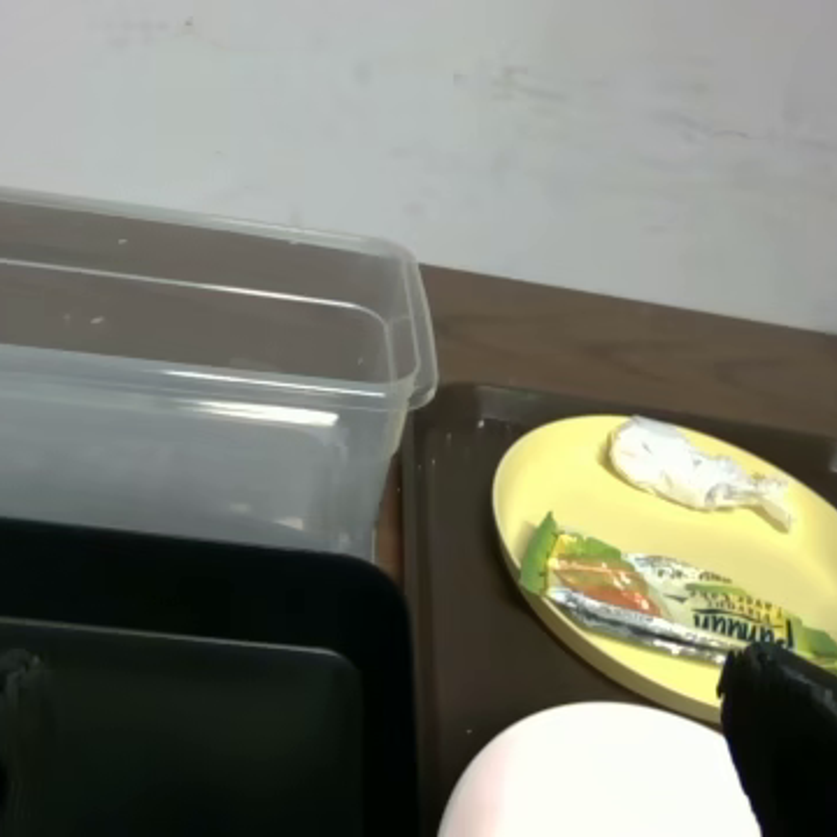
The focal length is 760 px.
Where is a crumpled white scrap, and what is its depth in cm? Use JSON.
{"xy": [694, 466], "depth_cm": 38.3}
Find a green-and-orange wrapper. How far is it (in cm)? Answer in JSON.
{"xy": [682, 610], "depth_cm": 31.3}
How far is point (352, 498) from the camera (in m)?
0.286
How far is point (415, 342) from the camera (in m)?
0.278
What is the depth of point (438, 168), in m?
0.563
